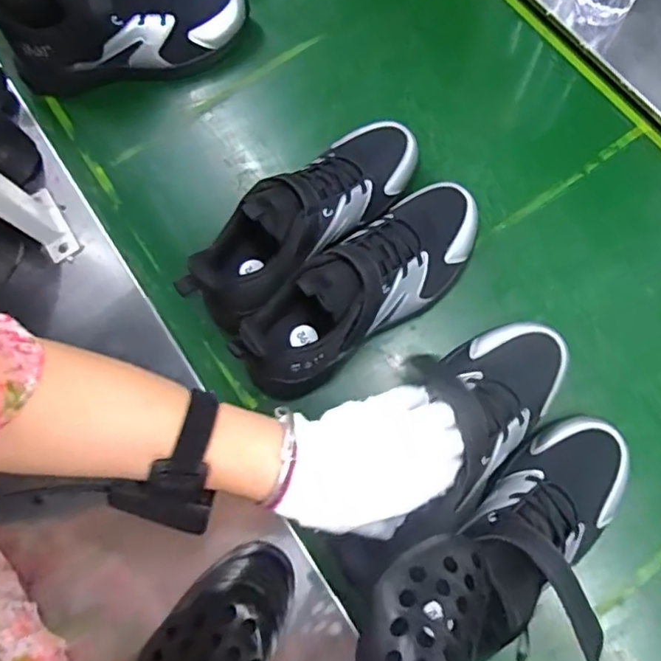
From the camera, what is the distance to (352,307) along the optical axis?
50.9cm

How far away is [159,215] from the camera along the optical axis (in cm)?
66.2

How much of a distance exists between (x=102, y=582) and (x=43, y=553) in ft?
0.222

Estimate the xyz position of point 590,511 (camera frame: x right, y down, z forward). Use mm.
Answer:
(227, 155, 518)

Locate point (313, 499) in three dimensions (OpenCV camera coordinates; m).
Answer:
(-0.011, 0.115, 0.420)

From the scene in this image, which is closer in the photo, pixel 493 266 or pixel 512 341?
pixel 512 341

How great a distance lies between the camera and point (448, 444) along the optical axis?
47.1cm

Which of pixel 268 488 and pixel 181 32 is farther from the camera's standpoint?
pixel 181 32

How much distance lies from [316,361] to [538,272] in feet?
0.868

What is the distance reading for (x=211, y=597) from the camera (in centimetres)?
45.0

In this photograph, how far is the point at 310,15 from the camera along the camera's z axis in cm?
69.7

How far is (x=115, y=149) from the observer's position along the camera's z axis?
67.9 cm

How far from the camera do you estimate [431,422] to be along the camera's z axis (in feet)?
1.537

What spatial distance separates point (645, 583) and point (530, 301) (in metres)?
0.277

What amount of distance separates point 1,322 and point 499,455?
15.30 inches

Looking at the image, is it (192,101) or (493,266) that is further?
(192,101)

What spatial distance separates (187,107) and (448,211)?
0.352 m

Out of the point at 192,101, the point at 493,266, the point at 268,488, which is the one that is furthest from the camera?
the point at 192,101

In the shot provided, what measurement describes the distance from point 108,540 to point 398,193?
522 mm

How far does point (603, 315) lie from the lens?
0.601 m

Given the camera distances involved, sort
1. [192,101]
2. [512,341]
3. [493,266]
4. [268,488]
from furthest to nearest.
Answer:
[192,101] → [493,266] → [512,341] → [268,488]

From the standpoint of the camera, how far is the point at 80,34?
0.616 metres

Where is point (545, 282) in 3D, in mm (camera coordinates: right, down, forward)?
(231, -52, 609)
